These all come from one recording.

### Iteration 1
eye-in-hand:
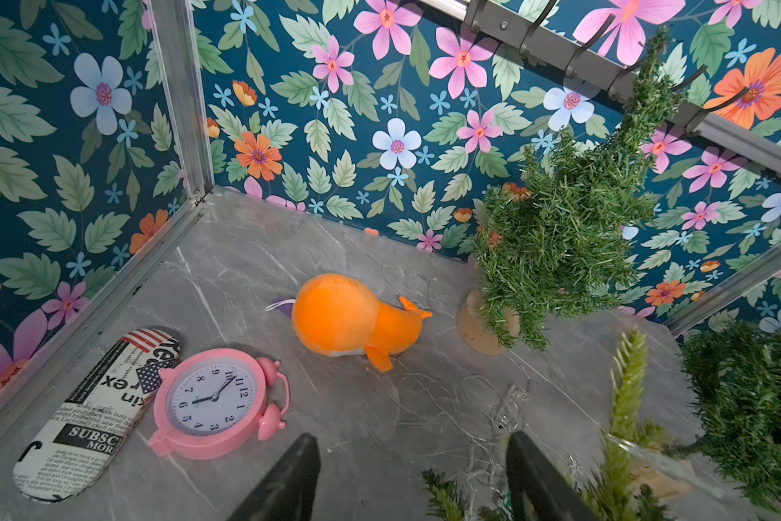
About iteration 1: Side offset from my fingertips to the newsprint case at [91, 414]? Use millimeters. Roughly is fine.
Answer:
316mm left

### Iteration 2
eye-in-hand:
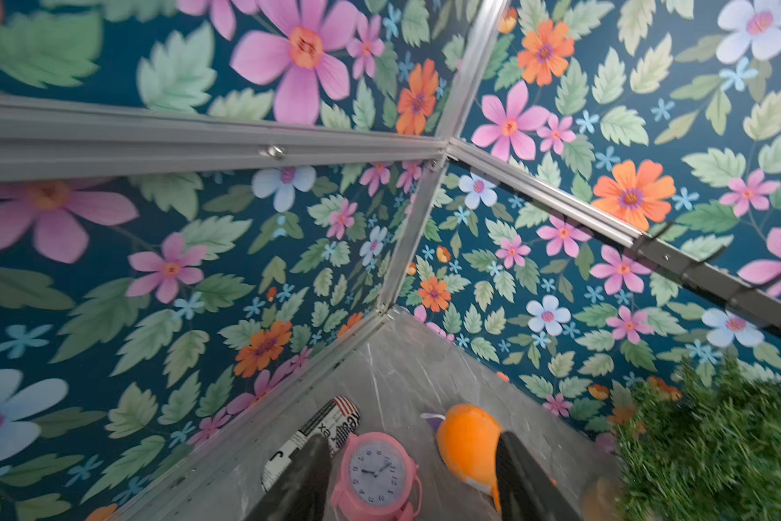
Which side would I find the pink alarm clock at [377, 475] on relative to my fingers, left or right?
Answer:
left
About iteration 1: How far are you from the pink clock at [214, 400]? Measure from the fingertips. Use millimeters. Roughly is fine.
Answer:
approximately 338mm
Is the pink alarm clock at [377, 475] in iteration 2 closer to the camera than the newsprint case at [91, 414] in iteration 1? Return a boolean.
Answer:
false
